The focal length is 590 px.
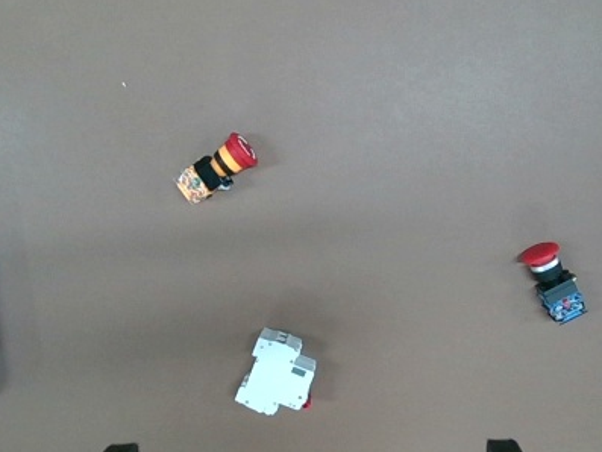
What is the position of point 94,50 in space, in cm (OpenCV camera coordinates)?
(-20.4, -17.4, 60.5)

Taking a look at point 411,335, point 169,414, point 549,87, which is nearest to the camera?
point 549,87

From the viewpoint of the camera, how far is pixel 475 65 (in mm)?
566

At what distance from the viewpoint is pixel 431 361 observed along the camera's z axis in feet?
2.004

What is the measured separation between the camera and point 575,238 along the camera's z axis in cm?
57.7

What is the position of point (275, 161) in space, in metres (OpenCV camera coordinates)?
(-0.025, -0.065, 0.601)

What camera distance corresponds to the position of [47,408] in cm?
66.4

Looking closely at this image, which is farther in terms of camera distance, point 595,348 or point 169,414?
point 169,414

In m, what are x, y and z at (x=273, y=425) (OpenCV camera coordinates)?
(-0.029, 0.218, 0.639)

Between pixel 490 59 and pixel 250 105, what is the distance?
24.1 centimetres

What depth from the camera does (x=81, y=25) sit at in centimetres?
60.3

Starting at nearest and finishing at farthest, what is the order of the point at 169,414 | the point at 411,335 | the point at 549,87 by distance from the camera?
the point at 549,87 < the point at 411,335 < the point at 169,414

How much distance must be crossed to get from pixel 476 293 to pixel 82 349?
426mm

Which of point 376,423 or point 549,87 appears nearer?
point 549,87

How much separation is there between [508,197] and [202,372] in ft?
1.218

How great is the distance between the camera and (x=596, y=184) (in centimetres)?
56.8

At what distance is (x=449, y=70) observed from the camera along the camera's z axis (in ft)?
1.869

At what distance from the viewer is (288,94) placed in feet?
1.936

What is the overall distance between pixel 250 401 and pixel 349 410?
109 mm

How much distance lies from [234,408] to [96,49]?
1.306 ft

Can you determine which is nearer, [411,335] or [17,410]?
[411,335]

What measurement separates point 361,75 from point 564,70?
0.655 feet

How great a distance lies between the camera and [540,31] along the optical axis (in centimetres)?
55.5
